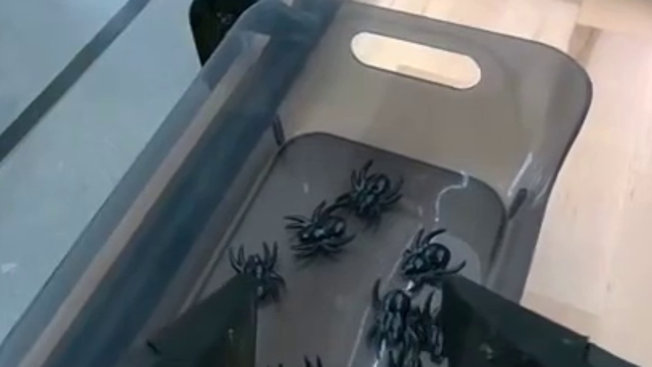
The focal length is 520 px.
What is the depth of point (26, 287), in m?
1.21
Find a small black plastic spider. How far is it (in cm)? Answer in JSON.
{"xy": [425, 268], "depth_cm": 23.6}
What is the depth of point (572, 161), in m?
0.26
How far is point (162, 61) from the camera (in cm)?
156.3
